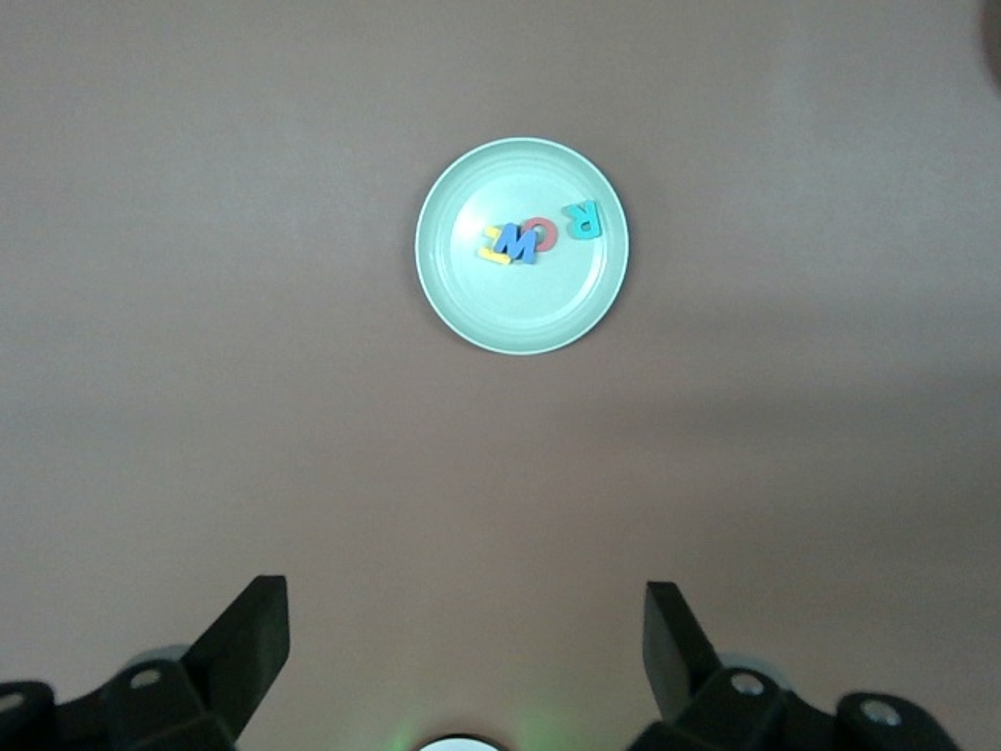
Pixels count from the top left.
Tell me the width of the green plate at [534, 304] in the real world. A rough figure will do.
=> Just about 20 centimeters.
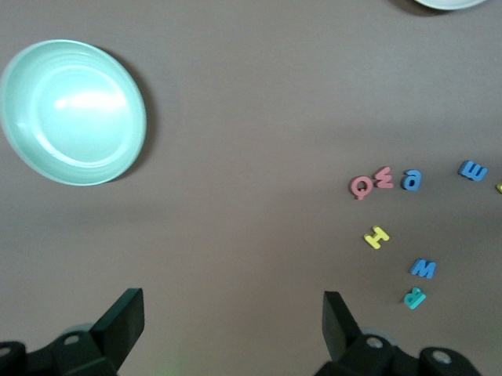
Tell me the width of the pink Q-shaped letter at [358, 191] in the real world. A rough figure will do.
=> Just about 3 centimeters.
